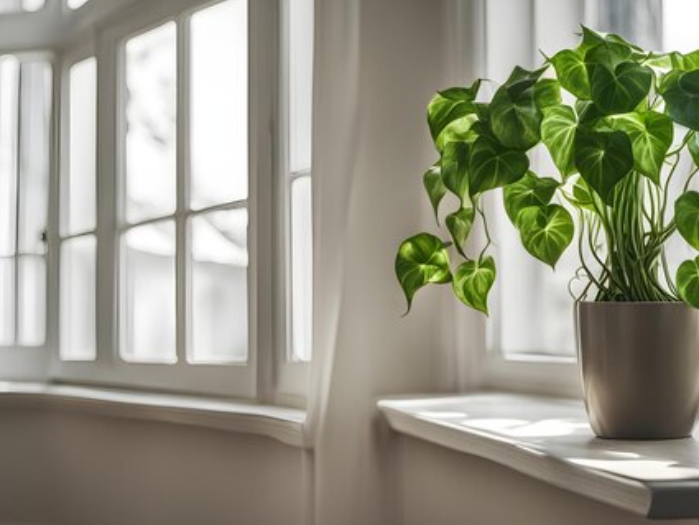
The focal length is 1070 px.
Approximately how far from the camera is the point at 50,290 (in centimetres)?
391

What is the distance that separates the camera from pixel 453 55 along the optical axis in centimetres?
222

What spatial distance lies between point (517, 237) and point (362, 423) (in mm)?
470

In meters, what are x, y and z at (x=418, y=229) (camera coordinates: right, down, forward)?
(0.14, -0.07, 2.19)

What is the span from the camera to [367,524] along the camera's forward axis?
206cm

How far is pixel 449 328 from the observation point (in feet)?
7.13

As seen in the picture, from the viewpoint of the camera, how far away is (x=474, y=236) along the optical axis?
214 cm

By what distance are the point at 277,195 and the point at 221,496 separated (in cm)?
79

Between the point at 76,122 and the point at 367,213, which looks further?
the point at 76,122

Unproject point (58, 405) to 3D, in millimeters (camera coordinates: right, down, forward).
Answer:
(-967, 476, 3584)

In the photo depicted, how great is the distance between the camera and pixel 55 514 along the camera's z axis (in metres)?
3.69

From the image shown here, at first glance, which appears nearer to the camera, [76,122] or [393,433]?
[393,433]

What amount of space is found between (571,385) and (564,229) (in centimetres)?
53

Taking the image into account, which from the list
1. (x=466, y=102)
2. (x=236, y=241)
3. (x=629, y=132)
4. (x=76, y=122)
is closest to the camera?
(x=629, y=132)

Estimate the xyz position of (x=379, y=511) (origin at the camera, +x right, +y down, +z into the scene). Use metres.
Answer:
(0.06, 0.48, 2.07)

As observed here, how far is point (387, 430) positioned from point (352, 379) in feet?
0.39

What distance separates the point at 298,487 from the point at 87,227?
169cm

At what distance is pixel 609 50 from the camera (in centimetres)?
129

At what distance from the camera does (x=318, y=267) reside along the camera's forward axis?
216 cm

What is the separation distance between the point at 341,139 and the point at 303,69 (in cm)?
61

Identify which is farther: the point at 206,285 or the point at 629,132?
the point at 206,285

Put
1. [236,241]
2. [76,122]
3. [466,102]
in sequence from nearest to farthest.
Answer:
[466,102] → [236,241] → [76,122]

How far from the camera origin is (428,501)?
1962mm
